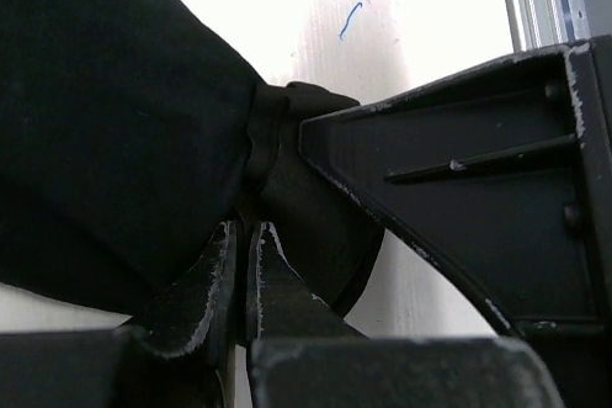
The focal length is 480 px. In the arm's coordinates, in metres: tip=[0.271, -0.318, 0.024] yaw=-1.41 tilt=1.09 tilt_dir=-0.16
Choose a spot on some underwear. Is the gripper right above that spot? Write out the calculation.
Underwear: at (59, 70)
Spot straight below the gripper: (244, 227)
Error right in the image ~ -0.057 m
Error up in the image ~ 0.041 m
Image right, in the arm's axes = (cos(yaw), sin(yaw)) = (cos(-1.41), sin(-1.41)) = (0.160, -0.987)
Image up, in the arm's axes = (-sin(yaw), cos(yaw)) = (0.987, 0.160)
Move = error right * image right + error up * image up = -0.057 * (0.160, -0.987) + 0.041 * (0.987, 0.160) = (0.031, 0.063) m
Target = tip + move = (0.271, -0.318) + (0.031, 0.063) = (0.302, -0.255) m
Distance to move = sqrt(0.031**2 + 0.063**2) = 0.070 m
Lined up (within 0.02 m)? 0.070 >= 0.02, so no
